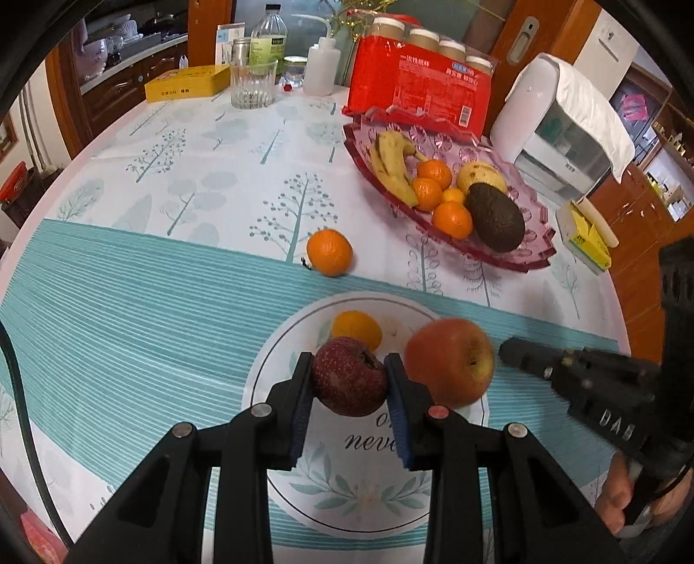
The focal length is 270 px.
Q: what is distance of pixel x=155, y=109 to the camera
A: 32.9 cm
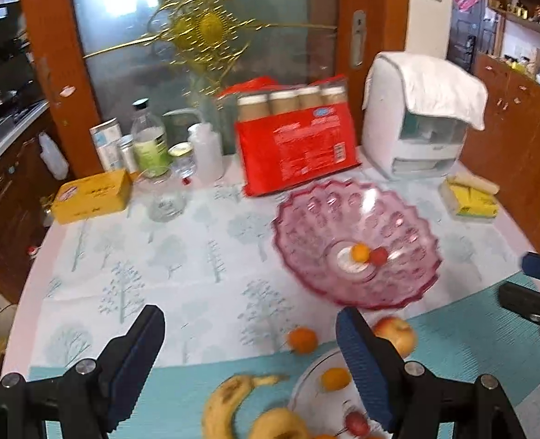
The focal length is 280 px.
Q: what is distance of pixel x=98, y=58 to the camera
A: 49.6 cm
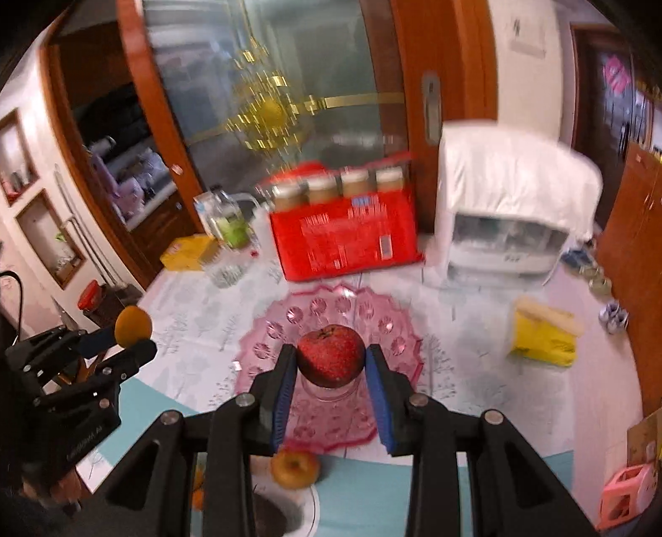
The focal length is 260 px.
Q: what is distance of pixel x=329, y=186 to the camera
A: 47.1 cm
